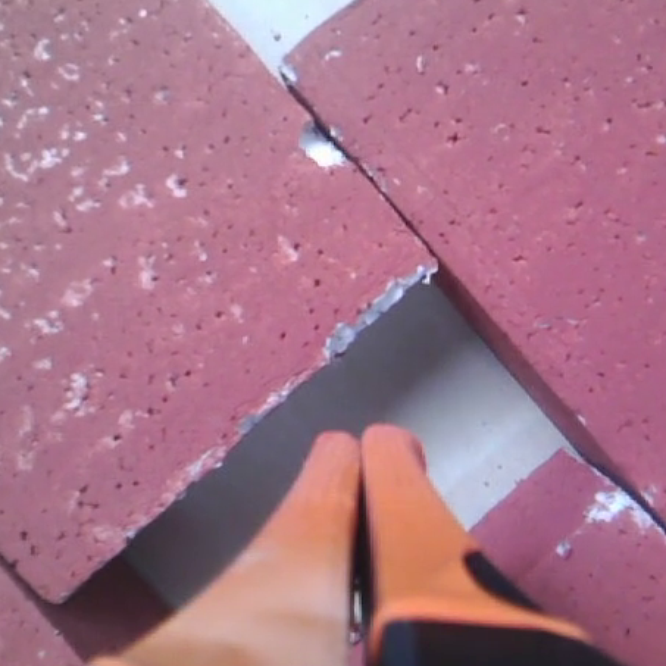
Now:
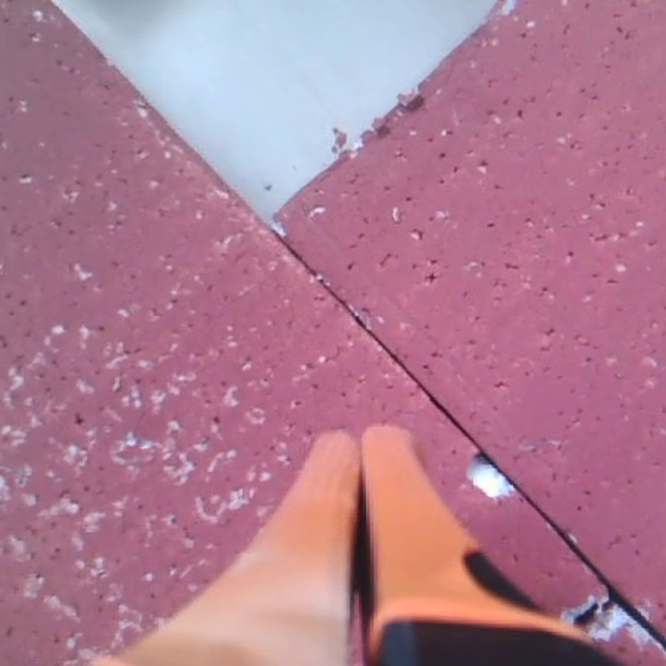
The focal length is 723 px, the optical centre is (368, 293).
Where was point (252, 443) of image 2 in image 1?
[250, 304]
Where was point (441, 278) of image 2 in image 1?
[465, 139]
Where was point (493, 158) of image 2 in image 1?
[533, 6]
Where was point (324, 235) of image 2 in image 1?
[339, 83]
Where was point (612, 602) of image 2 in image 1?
[616, 486]
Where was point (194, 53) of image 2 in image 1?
out of view
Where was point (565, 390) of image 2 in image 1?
[588, 268]
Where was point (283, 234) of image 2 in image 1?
[293, 78]
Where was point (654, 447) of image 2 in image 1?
out of view
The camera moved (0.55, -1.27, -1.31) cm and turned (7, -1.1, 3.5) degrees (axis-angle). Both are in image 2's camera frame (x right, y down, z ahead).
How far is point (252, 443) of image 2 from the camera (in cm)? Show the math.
In image 1: (250, 304)
Lens distortion: small
With the camera's turn undone = (250, 304) rotated by (-7, 1.1, -3.5) degrees = (267, 400)
Shift in y = 400 - 443 = -43 px
Pixels from centre = 400 - 293 = 107 px
Depth = (focal length * move down - pixels from centre * move ahead) / shift = (723 * (-1.27) - 107 * (-1.31)) / (-43) = (-918.21 - (-140.17)) / (-43) = -778.04 / (-43) = 18.1 cm
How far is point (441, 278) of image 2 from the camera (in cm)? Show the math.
In image 1: (465, 139)
Lens distortion: small
With the camera's turn undone = (465, 139) rotated by (-7, 1.1, -3.5) degrees = (470, 223)
Shift in y = 223 - 278 = -55 px
Pixels from centre = 223 - 293 = -70 px
Depth = (focal length * move down - pixels from centre * move ahead) / shift = (723 * (-1.27) - (-70) * (-1.31)) / (-55) = (-918.21 - 91.7) / (-55) = -1009.91 / (-55) = 18.4 cm
